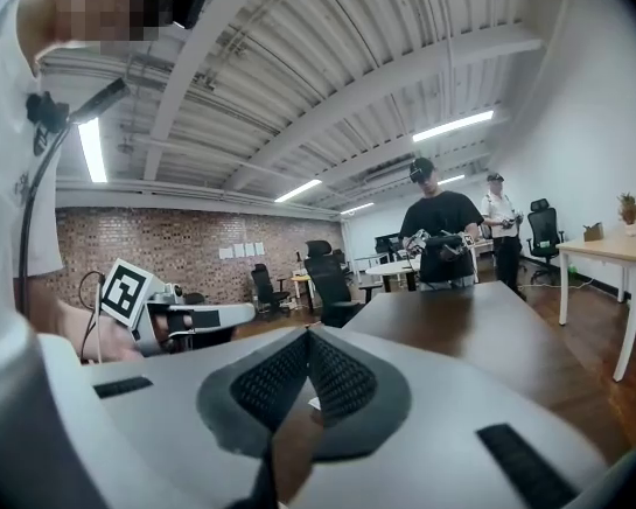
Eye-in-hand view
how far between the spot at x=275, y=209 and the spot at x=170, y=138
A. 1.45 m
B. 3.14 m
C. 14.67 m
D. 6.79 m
B
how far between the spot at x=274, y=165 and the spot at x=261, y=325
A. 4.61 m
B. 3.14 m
B
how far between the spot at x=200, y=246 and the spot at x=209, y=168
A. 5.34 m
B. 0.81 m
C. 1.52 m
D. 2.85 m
C
